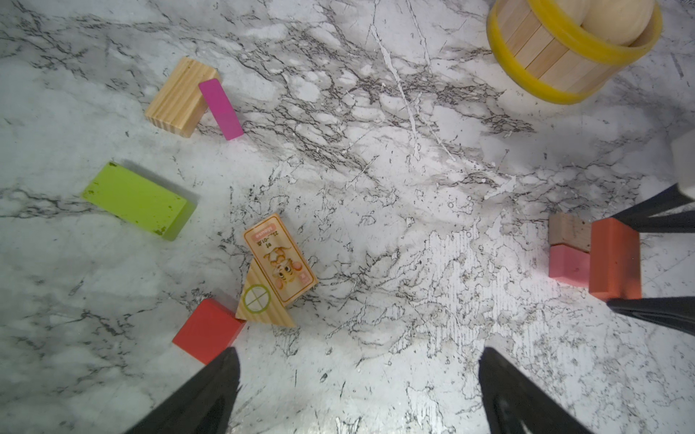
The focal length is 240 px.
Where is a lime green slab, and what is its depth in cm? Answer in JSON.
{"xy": [138, 201], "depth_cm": 17.0}
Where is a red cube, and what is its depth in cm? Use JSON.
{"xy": [211, 329], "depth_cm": 16.0}
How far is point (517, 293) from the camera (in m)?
0.223
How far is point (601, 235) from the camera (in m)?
0.193
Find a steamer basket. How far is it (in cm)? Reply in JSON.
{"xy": [551, 56], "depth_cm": 25.4}
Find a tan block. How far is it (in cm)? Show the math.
Position in the image: (568, 229)
Edge pixels: (567, 245), (573, 215)
Size in the image = sqrt((573 - 567)^2 + (245 - 215)^2) = 31 px
Actual size: about 3.0 cm
Depth = focal length * actual size / size in the image = 240 * 3.0 / 31 = 23.2 cm
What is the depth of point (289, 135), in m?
0.219
